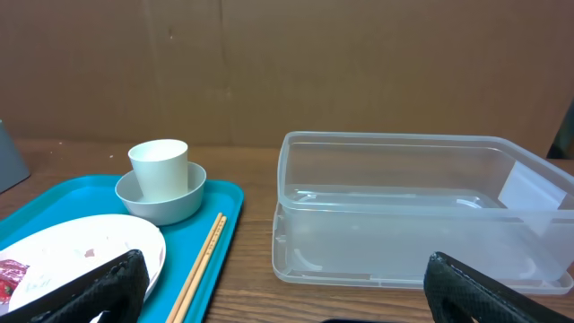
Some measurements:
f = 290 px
Operator: Need depth of the spot at (355, 90) from the camera.
Robot: 57.4 cm
Operator: I want to know how far the spot at (540, 240) is from the camera.
Robot: 28.6 cm
Operator: How far does the spot at (56, 32) lie from the point of view of this shot?
Robot: 57.4 cm
Operator: Checking: how far is the spot at (317, 76) from my camera right now?
Robot: 56.8 cm
Operator: How far does the spot at (159, 164) lie from the point of view of this shot?
Robot: 36.9 cm
Operator: For this image, determine the depth of the spot at (465, 128).
Robot: 59.0 cm
Operator: How far is it from the spot at (355, 90) over to the spot at (159, 164)?
Robot: 39.1 cm
